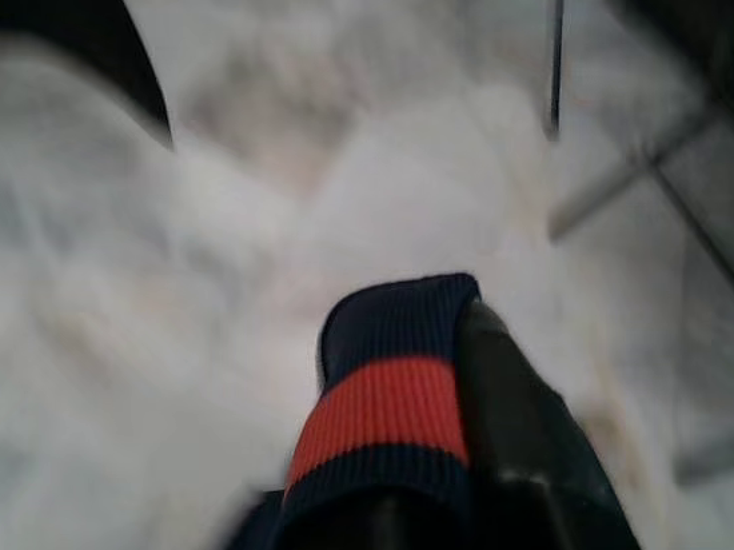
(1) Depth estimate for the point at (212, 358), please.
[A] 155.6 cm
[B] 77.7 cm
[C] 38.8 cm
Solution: [B]
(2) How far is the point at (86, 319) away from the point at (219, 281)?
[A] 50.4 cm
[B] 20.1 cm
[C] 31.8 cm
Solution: [B]
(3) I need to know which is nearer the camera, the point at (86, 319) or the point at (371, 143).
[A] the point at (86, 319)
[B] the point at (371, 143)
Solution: [A]
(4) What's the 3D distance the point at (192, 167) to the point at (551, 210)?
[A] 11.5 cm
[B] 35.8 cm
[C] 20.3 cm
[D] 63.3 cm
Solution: [D]
